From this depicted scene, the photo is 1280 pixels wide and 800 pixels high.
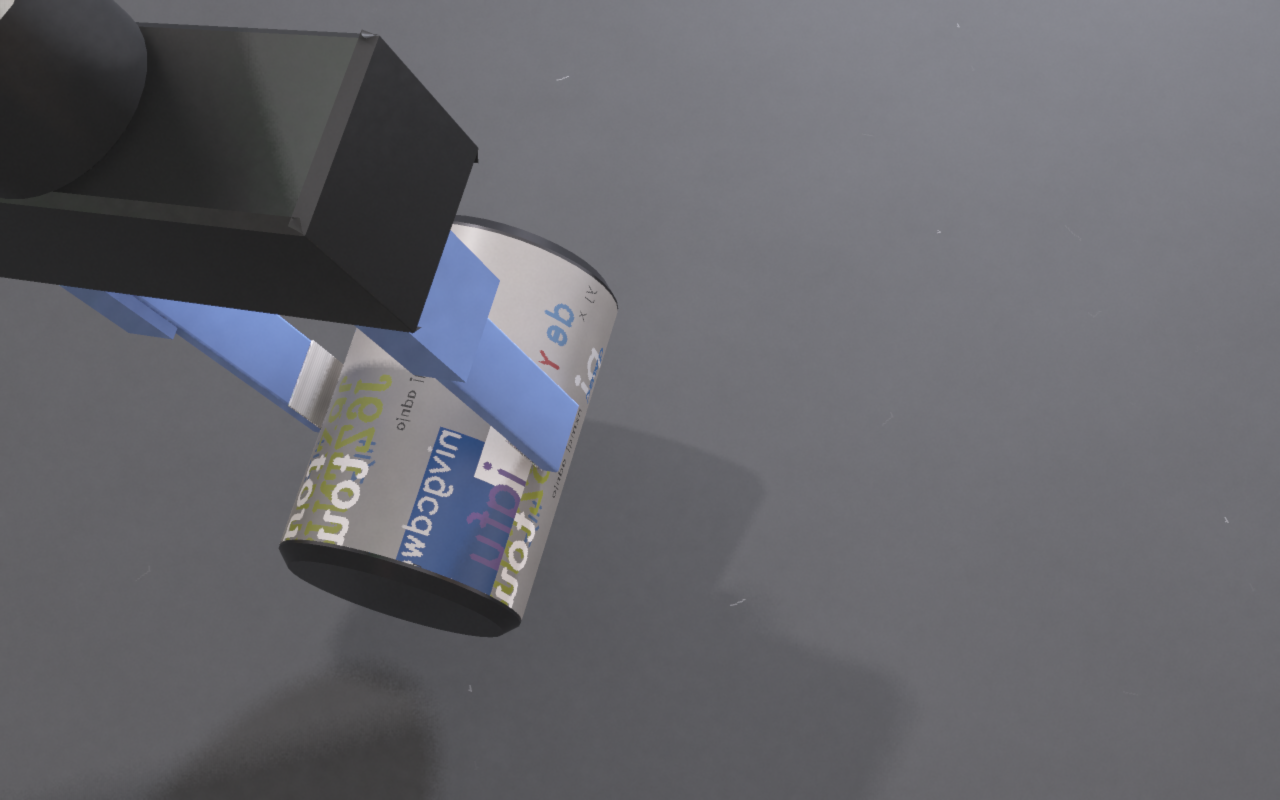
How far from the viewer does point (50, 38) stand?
1.169 ft

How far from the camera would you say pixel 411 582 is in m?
0.505

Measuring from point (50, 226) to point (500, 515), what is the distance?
0.164 metres

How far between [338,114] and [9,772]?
306 mm

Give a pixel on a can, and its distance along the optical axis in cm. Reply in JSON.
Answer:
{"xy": [437, 469], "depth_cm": 51.1}

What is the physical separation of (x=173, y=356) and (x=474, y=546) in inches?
8.55

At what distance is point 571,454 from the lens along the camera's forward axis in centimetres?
54.9

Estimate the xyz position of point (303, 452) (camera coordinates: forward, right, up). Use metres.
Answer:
(0.651, -0.120, -0.019)

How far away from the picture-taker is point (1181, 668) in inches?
23.49

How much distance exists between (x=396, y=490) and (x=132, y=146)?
0.155m

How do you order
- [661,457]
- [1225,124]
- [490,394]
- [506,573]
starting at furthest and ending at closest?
[1225,124]
[661,457]
[506,573]
[490,394]

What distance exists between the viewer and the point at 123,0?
802 mm

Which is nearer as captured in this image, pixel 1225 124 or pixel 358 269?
pixel 358 269

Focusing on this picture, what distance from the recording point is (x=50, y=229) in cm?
40.0

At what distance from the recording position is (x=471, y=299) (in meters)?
0.450

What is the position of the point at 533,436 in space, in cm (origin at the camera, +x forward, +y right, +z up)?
(50.9, -3.0, -1.0)

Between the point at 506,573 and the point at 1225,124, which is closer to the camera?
the point at 506,573

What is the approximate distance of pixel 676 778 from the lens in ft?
1.881
